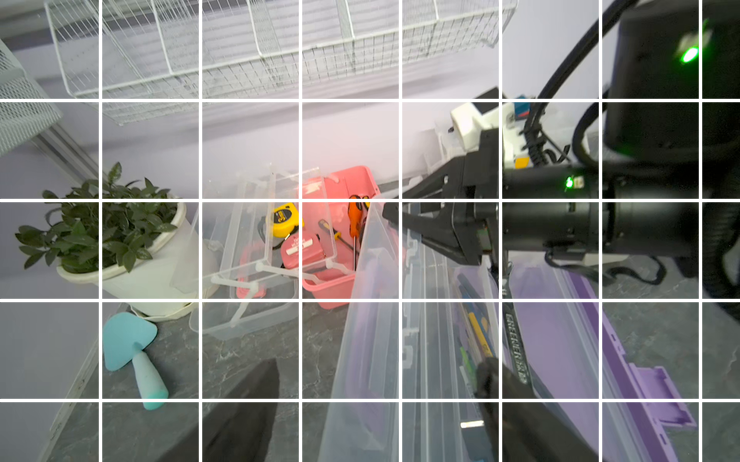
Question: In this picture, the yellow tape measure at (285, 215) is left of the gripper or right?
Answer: left

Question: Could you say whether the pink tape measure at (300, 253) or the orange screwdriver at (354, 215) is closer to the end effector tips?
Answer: the pink tape measure

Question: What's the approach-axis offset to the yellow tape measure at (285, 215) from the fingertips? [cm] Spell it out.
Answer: thirty-three centimetres

